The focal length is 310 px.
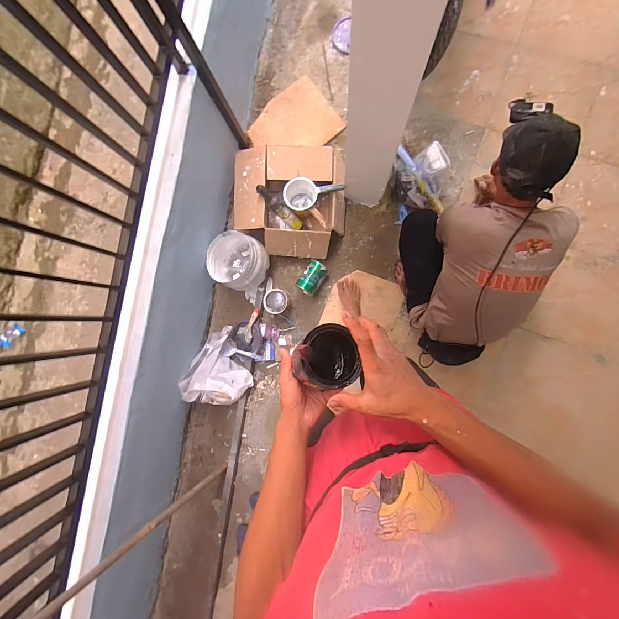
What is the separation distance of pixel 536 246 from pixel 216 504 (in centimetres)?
169.9

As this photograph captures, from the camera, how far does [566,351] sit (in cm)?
133.9

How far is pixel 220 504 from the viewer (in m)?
1.494

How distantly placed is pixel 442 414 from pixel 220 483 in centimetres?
145.7

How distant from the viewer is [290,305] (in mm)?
1467

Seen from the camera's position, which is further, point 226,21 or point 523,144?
point 226,21

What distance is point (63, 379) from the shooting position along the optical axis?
177.4cm

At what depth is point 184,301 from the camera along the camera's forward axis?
1.243 m

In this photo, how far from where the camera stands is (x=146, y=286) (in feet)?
3.501

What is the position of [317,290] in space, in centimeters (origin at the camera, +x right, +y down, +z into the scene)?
(3.8, -8.7, 144.7)

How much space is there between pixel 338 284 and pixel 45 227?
1737 mm

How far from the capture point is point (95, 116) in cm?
173.1

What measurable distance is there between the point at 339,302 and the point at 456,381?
0.633 metres

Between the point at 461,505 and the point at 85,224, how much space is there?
213.2cm

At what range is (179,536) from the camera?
1531 mm

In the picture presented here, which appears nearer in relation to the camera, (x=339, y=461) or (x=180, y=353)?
(x=339, y=461)

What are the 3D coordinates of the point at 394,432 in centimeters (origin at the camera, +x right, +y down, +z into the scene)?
(13.3, 19.1, 47.9)

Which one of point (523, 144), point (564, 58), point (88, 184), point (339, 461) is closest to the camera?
point (339, 461)

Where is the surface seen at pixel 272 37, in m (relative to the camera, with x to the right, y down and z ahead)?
(-0.185, -1.344, 1.526)

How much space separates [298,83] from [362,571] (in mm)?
1792

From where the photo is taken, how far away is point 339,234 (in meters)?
1.396

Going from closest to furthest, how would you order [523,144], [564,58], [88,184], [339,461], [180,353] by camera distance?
1. [339,461]
2. [523,144]
3. [180,353]
4. [564,58]
5. [88,184]

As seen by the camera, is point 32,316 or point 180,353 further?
point 32,316
